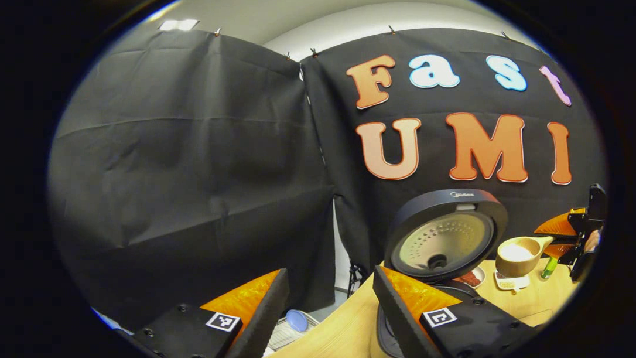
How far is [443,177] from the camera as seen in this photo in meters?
0.647

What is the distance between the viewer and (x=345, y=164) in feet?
3.460

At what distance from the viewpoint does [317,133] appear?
111.0 cm

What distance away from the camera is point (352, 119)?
964 mm

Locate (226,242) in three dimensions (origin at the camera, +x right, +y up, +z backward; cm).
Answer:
(-30.7, -23.6, -53.7)

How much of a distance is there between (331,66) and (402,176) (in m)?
0.882

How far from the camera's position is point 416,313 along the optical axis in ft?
0.208

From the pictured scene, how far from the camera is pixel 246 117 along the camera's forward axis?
0.696 m

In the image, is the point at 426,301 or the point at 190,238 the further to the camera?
the point at 190,238

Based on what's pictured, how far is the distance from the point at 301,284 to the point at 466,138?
1218 mm

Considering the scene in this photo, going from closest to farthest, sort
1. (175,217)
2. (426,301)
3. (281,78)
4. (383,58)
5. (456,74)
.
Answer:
(426,301) → (175,217) → (456,74) → (383,58) → (281,78)

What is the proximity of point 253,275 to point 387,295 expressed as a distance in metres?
0.714

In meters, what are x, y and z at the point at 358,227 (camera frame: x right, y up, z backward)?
(0.245, -0.332, -1.089)

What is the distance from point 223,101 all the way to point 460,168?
970mm

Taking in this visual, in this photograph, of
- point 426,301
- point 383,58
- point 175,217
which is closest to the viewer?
point 426,301

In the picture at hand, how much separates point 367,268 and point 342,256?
0.208 metres

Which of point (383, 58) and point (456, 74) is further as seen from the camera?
point (383, 58)

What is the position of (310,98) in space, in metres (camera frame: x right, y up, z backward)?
(-0.055, 0.589, -1.107)

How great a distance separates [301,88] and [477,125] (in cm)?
102.7

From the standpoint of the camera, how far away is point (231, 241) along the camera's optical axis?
55.1 cm

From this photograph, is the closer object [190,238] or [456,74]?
[190,238]

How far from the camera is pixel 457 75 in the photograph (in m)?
0.515

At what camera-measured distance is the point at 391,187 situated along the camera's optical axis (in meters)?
0.856
